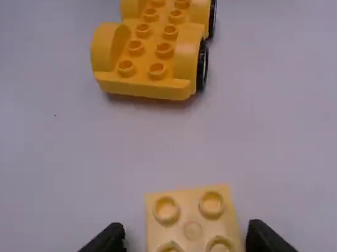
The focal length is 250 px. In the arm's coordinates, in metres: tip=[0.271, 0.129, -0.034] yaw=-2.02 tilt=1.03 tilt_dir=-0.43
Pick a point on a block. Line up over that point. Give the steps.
Block: at (194, 243)
Where the gripper would land: (187, 235)
Error right in the image ≈ 0.003 m
Error up in the image ≈ -0.004 m
Image right, in the arm's axes = (cos(yaw), sin(yaw)) = (cos(-2.02), sin(-2.02)) = (-0.434, -0.901)
Image up, in the arm's axes = (-sin(yaw), cos(yaw)) = (0.901, -0.434)
Move = error right × image right + error up × image up = 0.003 × (-0.434, -0.901) + (-0.004) × (0.901, -0.434) = (-0.005, -0.001) m
New position = tip + move = (0.271, 0.129) + (-0.005, -0.001) = (0.266, 0.128) m
Length of the move = √((-0.005)² + (-0.001)²) = 0.005 m
Lined up before moving (within 0.02 m)? 0.005 < 0.02, so yes
